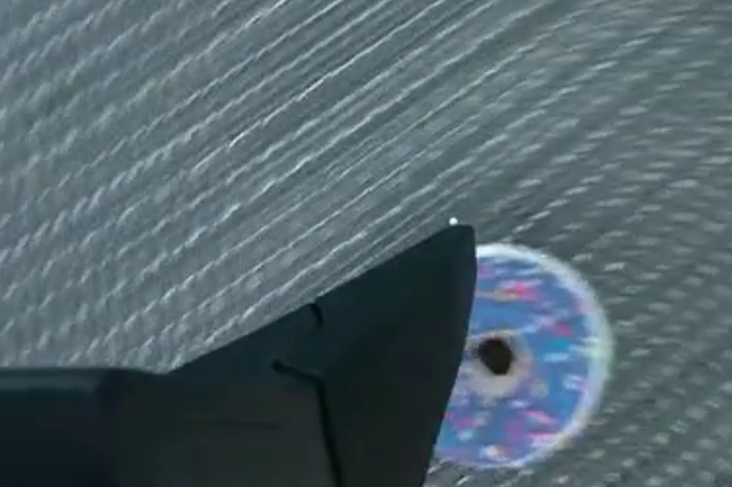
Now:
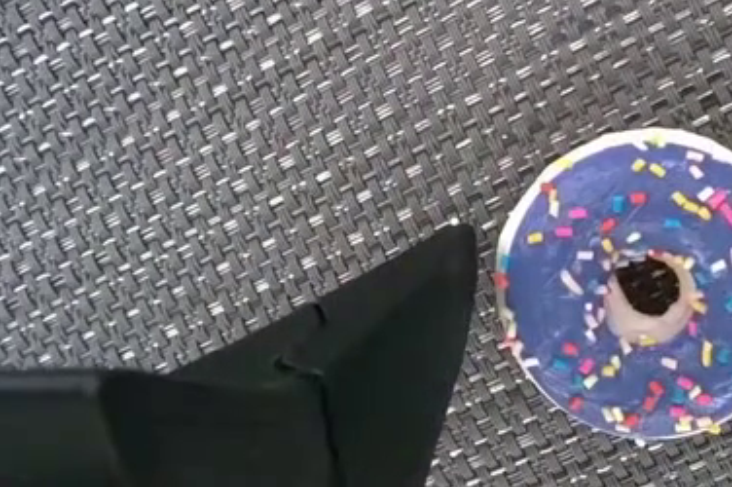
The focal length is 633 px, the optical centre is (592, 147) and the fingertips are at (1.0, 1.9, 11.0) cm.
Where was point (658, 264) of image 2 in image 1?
[497, 343]
